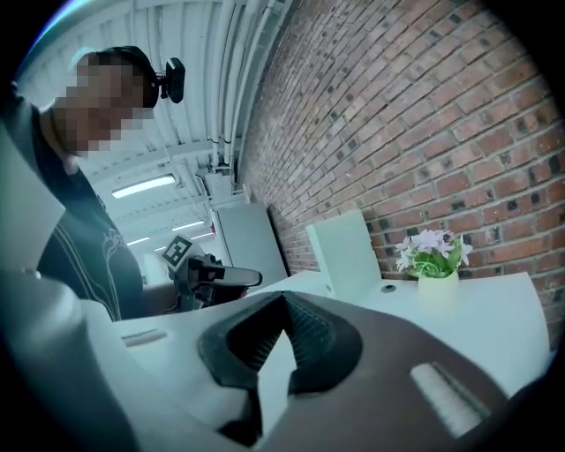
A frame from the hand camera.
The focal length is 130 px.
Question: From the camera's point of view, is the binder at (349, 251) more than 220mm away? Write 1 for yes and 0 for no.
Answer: 1

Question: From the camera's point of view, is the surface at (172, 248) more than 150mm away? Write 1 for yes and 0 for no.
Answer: 1

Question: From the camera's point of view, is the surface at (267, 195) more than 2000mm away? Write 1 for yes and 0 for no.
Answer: 0

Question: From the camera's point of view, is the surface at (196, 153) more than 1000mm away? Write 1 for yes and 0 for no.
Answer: 1

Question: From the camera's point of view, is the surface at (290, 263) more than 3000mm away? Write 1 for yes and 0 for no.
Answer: 0

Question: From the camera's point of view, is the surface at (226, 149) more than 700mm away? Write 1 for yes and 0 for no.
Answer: 1

